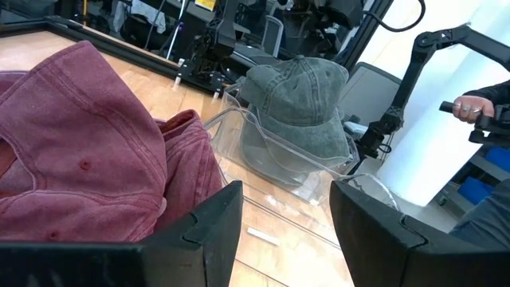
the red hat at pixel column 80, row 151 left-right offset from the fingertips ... 14.3 cm to the left.
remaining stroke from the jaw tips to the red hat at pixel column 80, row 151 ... 8.1 cm.
